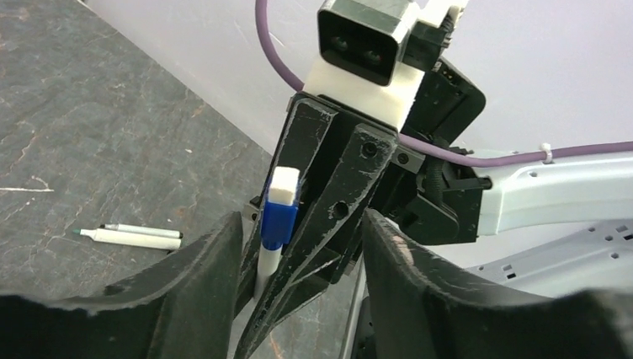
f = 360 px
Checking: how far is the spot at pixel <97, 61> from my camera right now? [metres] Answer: 0.55 metres
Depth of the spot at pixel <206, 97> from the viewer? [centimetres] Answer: 68 centimetres
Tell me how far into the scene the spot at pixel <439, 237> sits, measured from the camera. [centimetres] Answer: 28 centimetres
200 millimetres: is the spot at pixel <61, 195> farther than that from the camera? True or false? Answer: true
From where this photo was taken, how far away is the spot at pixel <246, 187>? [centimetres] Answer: 57 centimetres
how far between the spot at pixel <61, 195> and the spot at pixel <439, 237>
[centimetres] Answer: 37 centimetres
